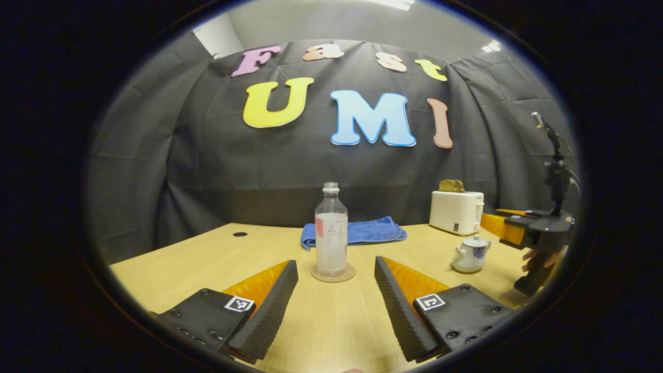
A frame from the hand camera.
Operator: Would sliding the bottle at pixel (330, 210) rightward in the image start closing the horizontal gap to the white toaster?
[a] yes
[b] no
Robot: a
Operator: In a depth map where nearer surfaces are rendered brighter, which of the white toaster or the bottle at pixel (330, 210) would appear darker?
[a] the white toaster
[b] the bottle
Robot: a
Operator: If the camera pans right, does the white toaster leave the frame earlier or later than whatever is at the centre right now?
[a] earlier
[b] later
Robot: b
